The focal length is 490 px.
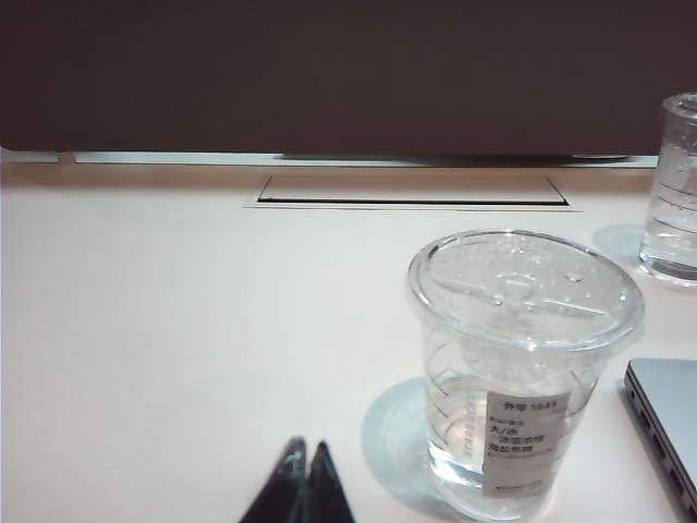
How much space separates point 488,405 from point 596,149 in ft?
1.990

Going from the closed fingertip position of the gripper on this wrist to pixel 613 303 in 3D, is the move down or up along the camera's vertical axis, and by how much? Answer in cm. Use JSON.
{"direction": "up", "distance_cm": 2.2}

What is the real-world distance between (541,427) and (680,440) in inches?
4.73

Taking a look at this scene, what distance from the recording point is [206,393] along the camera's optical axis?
0.333 metres

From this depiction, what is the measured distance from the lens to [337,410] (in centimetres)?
31.8

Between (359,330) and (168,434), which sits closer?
(168,434)

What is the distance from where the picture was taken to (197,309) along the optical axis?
418 mm

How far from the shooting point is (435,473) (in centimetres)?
26.5

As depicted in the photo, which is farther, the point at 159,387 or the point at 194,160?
the point at 194,160

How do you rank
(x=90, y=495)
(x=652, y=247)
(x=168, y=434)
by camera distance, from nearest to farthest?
(x=90, y=495)
(x=168, y=434)
(x=652, y=247)

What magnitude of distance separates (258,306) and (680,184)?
0.366m

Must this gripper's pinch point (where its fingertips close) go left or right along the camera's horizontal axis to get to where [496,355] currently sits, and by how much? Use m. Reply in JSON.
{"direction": "right", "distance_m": 0.062}

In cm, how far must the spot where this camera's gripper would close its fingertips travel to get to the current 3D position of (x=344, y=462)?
20.3

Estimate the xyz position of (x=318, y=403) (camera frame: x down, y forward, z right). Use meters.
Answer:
(0.092, 0.323, -0.026)

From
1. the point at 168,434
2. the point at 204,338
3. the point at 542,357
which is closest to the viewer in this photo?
the point at 542,357

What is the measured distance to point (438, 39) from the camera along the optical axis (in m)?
0.630

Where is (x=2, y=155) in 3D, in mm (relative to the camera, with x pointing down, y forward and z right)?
(-169, 780, -560)

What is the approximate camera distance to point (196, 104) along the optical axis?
2.272 feet

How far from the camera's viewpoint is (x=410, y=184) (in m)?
0.674

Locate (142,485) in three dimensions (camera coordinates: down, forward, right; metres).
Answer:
(0.122, 0.272, -0.118)

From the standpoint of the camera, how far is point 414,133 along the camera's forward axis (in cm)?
69.8

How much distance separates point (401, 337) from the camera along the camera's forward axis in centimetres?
38.3

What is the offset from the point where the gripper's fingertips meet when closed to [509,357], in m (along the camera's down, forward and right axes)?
(-0.002, 0.092, 0.066)

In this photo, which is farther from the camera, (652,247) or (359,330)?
(652,247)

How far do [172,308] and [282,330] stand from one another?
0.336 ft

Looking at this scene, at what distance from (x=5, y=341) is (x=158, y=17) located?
17.65 inches

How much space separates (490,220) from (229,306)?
1.028 feet
